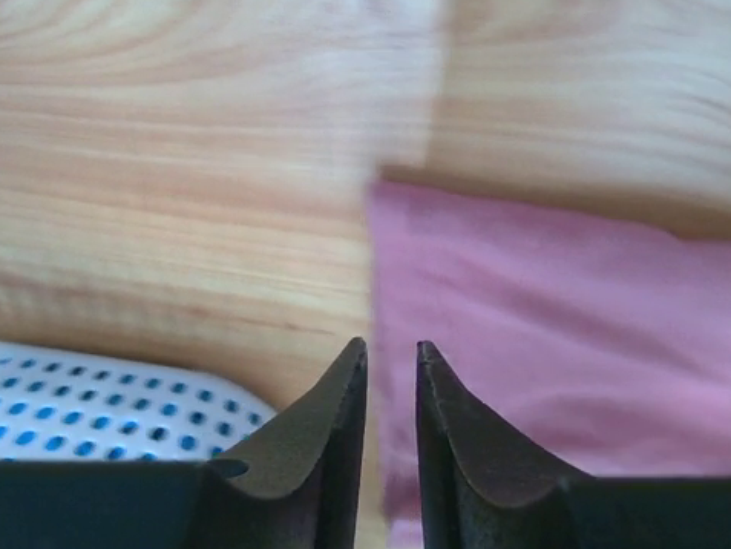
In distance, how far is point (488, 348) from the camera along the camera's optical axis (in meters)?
0.219

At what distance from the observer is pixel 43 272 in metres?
0.242

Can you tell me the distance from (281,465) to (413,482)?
0.233m

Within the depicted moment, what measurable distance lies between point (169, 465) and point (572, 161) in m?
0.152

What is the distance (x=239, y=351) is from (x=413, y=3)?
6.28 inches

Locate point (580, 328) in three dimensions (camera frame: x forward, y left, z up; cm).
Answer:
(20.2, -7.4, -1.9)

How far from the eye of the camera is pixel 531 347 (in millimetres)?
214

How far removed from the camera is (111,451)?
8.52 inches

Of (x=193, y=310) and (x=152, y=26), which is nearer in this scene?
(x=152, y=26)

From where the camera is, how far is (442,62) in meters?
0.151

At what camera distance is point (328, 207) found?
0.191m

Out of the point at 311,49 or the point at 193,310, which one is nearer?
the point at 311,49

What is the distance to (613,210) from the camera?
0.170m

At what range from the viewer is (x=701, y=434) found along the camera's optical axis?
23.0 centimetres

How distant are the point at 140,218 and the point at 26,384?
0.090m

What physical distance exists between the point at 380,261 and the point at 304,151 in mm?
45

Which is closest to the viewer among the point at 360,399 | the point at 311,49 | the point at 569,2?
the point at 360,399

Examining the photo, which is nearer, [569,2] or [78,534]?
[78,534]

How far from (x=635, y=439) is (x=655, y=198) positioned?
11.9 centimetres

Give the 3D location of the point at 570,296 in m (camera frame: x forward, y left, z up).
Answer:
(0.190, -0.066, -0.007)

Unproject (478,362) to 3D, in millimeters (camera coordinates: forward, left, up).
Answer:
(224, -43, -33)

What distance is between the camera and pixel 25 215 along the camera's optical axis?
22.2 centimetres

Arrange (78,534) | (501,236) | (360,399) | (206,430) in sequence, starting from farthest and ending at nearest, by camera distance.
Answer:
1. (206,430)
2. (501,236)
3. (360,399)
4. (78,534)
